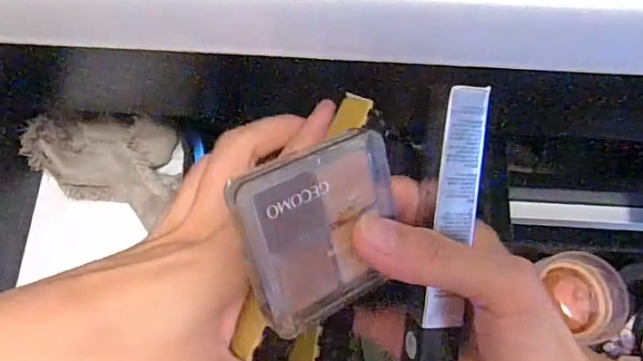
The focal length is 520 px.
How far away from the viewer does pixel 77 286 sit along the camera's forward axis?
0.173 metres

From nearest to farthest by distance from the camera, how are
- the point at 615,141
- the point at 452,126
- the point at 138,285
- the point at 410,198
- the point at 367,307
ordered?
the point at 138,285 < the point at 452,126 < the point at 410,198 < the point at 367,307 < the point at 615,141

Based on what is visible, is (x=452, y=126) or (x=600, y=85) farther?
(x=600, y=85)

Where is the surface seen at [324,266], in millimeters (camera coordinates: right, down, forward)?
(1, 31, 190)

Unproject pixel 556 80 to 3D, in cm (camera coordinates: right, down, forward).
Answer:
(24.3, -10.4, 53.6)

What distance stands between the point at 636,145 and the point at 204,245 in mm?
430

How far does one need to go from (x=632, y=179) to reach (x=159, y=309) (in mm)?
447

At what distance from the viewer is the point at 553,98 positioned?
53.8cm

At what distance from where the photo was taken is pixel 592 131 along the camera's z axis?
0.506 metres

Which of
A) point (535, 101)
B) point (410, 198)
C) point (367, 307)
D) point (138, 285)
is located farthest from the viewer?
point (535, 101)

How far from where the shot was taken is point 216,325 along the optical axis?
18.3 centimetres

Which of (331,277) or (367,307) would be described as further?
(367,307)

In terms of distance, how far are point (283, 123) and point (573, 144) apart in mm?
400

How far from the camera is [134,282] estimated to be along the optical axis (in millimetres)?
177

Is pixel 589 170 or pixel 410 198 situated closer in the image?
pixel 410 198

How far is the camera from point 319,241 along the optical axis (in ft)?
0.615

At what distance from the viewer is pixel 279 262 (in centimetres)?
18.0

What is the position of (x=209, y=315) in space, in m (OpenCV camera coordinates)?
(-0.039, 0.047, 0.182)

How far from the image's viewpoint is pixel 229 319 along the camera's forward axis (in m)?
0.189

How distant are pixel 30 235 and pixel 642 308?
0.462m

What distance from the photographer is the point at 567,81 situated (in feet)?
1.729

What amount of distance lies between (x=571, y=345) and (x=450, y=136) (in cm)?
9.1

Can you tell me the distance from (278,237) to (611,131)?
1.409 ft
